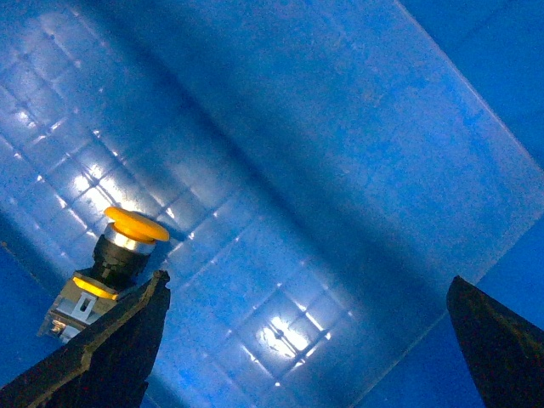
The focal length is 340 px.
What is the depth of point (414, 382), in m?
0.201
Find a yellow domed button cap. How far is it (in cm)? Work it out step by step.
Pixel: (137, 227)
Edges: (105, 213), (166, 241)
Span in pixels = sqrt((166 - 105)^2 + (241 - 213)^2) = 67 px
Actual span: about 3.6 cm
Distance = focal length * actual span / span in pixels = 340 * 3.6 / 67 = 18.3 cm
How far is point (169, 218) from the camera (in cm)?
21.9
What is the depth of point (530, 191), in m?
0.231
